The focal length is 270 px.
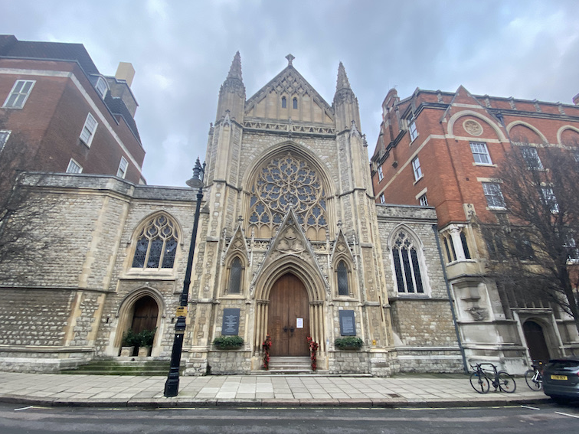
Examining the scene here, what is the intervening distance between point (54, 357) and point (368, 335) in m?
13.3

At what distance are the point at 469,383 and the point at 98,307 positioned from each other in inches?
635

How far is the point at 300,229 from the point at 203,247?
16.4 feet

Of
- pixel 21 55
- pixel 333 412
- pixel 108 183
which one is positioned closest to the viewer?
pixel 333 412

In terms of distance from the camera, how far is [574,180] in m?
11.5

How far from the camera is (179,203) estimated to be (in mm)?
14859

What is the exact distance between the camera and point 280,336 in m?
12.9

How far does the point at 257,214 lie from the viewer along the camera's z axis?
15.7 meters

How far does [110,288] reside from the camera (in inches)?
507

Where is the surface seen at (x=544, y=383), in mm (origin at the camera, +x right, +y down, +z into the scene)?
(8044, 5258, 8378)

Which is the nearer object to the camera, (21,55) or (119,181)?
(119,181)

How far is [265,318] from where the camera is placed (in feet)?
41.4

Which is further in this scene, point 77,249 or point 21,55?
point 21,55

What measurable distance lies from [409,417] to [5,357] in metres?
15.1

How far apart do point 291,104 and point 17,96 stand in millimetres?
17303

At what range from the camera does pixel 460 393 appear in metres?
8.53

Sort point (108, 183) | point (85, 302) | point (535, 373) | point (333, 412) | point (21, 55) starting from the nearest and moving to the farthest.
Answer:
1. point (333, 412)
2. point (535, 373)
3. point (85, 302)
4. point (108, 183)
5. point (21, 55)

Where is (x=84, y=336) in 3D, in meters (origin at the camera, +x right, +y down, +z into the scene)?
(-8.93, 5.20, 11.63)

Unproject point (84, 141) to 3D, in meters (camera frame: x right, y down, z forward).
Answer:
(-14.47, -5.36, 18.84)

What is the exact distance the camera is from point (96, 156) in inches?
789

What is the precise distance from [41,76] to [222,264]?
17696mm

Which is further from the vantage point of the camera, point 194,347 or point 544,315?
point 544,315

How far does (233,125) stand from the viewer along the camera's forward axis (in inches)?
638
